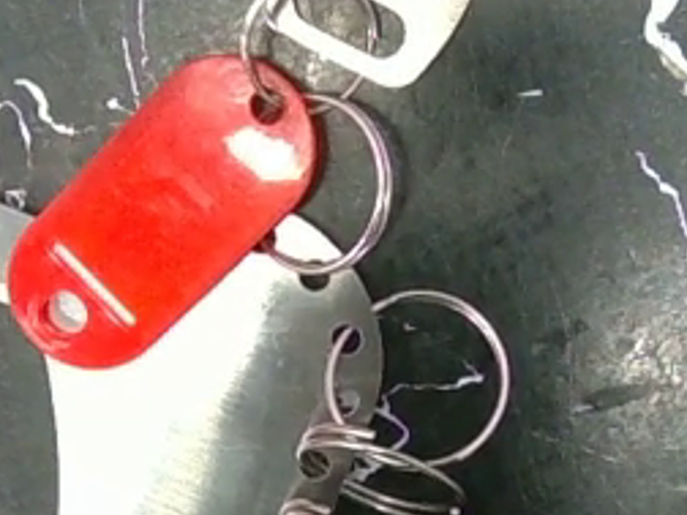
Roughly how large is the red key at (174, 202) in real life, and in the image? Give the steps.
Actual size ≈ 4.8 cm
Opposite edges: (38, 346), (287, 83)
Size in pixels = √((287 - 38)² + (346 - 83)²) = 362 px
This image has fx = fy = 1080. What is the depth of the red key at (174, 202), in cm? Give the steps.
Depth = focal length × actual size / size in pixels = 1080 × 4.8 / 362 = 14.3 cm
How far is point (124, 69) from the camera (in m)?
0.138
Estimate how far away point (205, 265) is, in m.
0.139
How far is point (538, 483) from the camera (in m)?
0.153
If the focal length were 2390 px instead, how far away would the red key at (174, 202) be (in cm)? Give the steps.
Depth = focal length × actual size / size in pixels = 2390 × 4.8 / 362 = 31.7 cm
